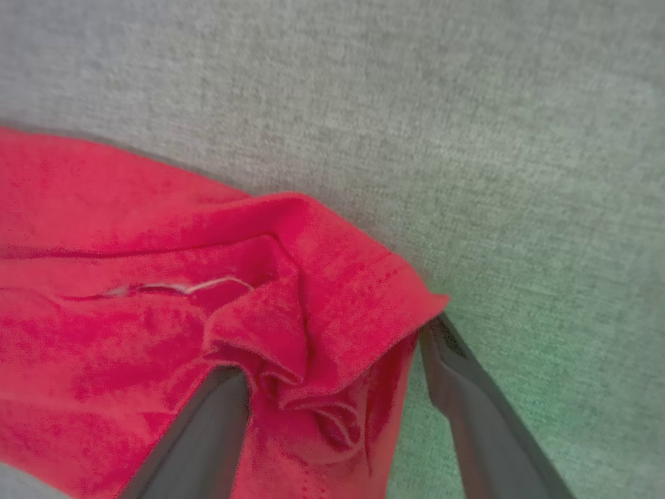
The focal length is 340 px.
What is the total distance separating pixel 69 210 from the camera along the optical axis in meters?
0.100

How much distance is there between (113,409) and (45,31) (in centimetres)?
11.5

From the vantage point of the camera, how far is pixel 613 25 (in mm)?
75

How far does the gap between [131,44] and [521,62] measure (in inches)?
4.04

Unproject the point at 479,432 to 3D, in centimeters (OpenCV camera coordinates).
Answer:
(2.8, 3.5, 6.4)

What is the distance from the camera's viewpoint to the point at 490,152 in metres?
0.083

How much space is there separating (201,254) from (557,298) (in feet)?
0.314

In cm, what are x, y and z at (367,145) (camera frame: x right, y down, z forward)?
(0.9, -2.7, 8.8)

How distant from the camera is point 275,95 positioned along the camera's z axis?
0.294ft

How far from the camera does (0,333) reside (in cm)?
10.9

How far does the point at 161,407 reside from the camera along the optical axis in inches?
4.07

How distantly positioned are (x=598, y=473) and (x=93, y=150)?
17.0cm

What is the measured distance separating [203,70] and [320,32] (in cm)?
3.3

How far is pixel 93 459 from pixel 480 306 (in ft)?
0.438

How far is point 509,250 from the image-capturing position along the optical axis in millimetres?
86

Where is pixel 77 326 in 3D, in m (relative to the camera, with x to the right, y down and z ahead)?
(-0.077, 0.023, 0.104)

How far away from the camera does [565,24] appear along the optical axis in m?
0.076

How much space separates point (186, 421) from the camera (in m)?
0.066
